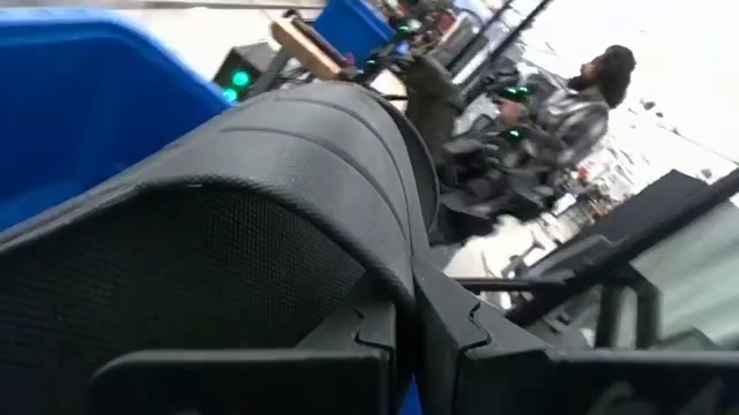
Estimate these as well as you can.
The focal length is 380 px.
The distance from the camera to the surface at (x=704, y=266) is 242 centimetres.
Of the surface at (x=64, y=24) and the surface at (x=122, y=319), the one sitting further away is the surface at (x=64, y=24).
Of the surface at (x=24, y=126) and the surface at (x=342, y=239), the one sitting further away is the surface at (x=24, y=126).
